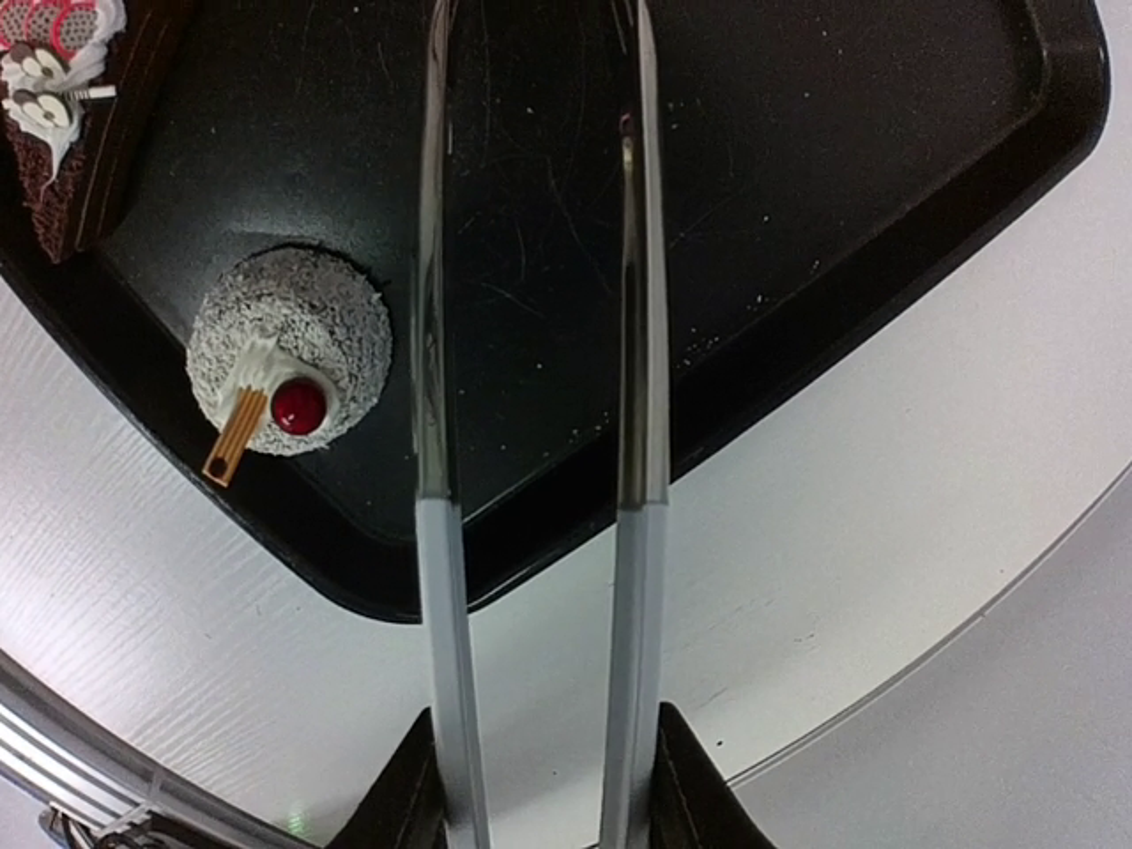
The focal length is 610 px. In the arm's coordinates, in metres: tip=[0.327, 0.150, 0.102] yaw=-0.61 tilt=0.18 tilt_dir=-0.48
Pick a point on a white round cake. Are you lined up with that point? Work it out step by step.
White round cake: at (305, 299)
Spot straight below the gripper: (486, 453)
Gap right in the image ~ -0.042 m
Gap up in the image ~ 0.058 m
Image right, in the arm's axes = (cos(yaw), sin(yaw)) = (cos(-0.61), sin(-0.61)) = (0.820, -0.573)
Image up, in the arm's axes = (-sin(yaw), cos(yaw)) = (0.573, 0.820)
Move = gap right * image right + gap up * image up = -0.042 * (0.820, -0.573) + 0.058 * (0.573, 0.820) = (-0.001, 0.072) m
Goal = tip + move = (0.327, 0.150) + (-0.001, 0.072) = (0.326, 0.222) m
Distance to move = sqrt((-0.001)**2 + 0.072**2) = 0.072 m
Lined up (within 0.02 m)? 0.072 >= 0.02, so no
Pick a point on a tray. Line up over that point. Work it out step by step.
Tray: at (855, 142)
Spot straight below the gripper: (486, 453)
Gap right in the image ~ 0.119 m
Gap up in the image ~ 0.097 m
Image right, in the arm's axes = (cos(yaw), sin(yaw)) = (cos(-0.61), sin(-0.61)) = (0.820, -0.573)
Image up, in the arm's axes = (-sin(yaw), cos(yaw)) = (0.573, 0.820)
Move = gap right * image right + gap up * image up = 0.119 * (0.820, -0.573) + 0.097 * (0.573, 0.820) = (0.153, 0.011) m
Goal = tip + move = (0.327, 0.150) + (0.153, 0.011) = (0.480, 0.161) m
Distance to move = sqrt(0.153**2 + 0.011**2) = 0.153 m
Lined up already (within 0.02 m)? 0.153 >= 0.02, so no
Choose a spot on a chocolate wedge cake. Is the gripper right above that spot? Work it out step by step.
Chocolate wedge cake: at (84, 66)
Spot straight below the gripper: (486, 453)
Gap right in the image ~ -0.088 m
Gap up in the image ~ 0.122 m
Image right, in the arm's axes = (cos(yaw), sin(yaw)) = (cos(-0.61), sin(-0.61)) = (0.820, -0.573)
Image up, in the arm's axes = (-sin(yaw), cos(yaw)) = (0.573, 0.820)
Move = gap right * image right + gap up * image up = -0.088 * (0.820, -0.573) + 0.122 * (0.573, 0.820) = (-0.002, 0.150) m
Goal = tip + move = (0.327, 0.150) + (-0.002, 0.150) = (0.325, 0.300) m
Distance to move = sqrt((-0.002)**2 + 0.150**2) = 0.150 m
Lined up (within 0.02 m)? 0.150 >= 0.02, so no
